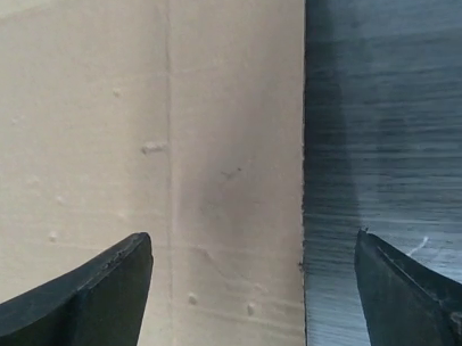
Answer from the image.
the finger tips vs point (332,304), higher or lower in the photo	higher
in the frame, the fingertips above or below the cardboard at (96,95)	below
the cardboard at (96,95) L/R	left
